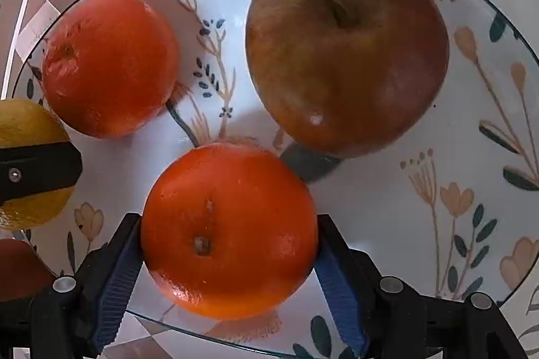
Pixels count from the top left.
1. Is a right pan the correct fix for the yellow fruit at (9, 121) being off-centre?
no
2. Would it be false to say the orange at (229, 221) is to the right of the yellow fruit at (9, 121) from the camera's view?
no
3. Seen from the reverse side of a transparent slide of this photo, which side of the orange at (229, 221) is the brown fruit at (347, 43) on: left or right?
left
